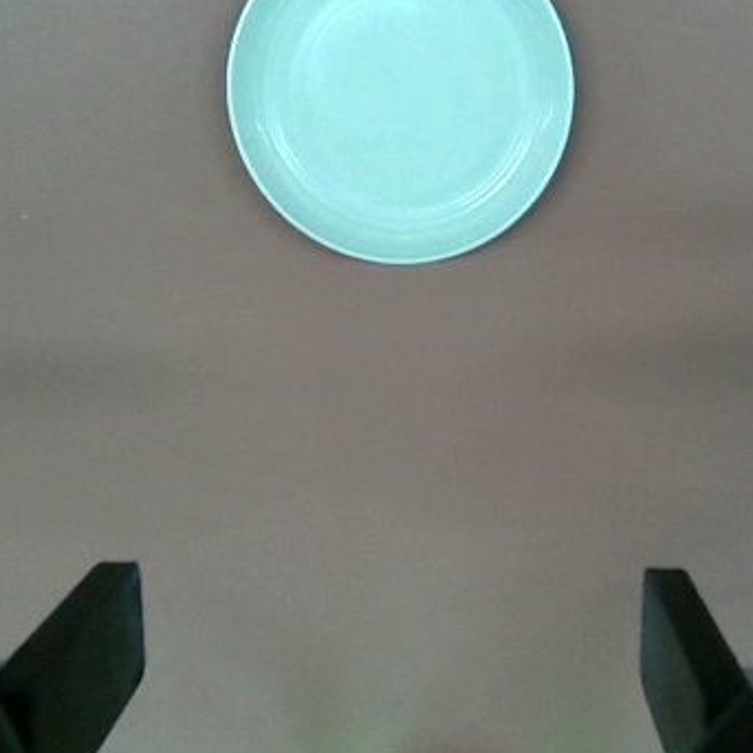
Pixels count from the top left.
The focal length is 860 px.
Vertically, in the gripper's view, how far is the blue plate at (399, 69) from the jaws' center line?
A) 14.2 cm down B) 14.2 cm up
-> B
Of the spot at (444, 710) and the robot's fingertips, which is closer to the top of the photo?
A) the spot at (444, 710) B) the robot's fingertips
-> B
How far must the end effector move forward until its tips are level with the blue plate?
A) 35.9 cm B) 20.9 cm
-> A
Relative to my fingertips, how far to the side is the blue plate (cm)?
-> 2.0 cm to the left
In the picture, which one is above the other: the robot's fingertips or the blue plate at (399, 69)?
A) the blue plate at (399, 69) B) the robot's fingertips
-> A
